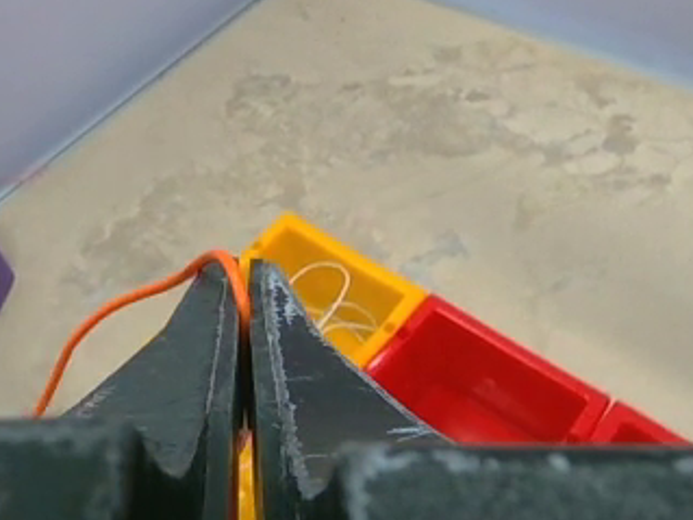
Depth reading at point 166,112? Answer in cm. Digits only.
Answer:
79.7
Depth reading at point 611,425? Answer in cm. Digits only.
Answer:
47.5
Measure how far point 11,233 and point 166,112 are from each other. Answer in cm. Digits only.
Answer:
18.5
